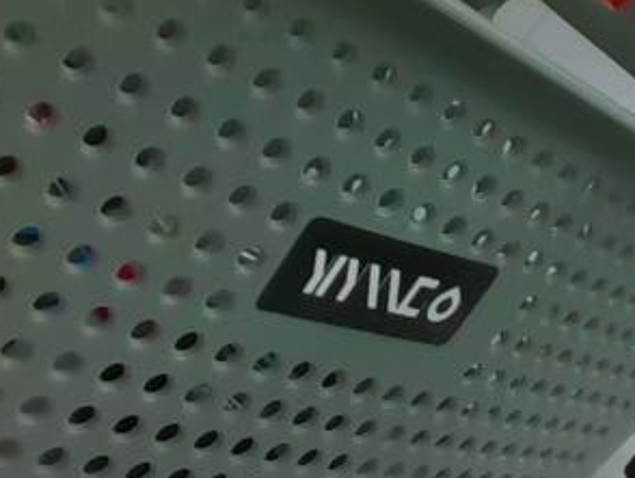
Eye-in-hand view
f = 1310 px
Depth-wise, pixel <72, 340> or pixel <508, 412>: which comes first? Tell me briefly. Should be pixel <72, 340>.
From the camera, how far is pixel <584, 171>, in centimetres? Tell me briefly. Roughly 26.7 centimeters from the viewpoint.
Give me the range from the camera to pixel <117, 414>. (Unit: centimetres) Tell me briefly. 24.2 centimeters.
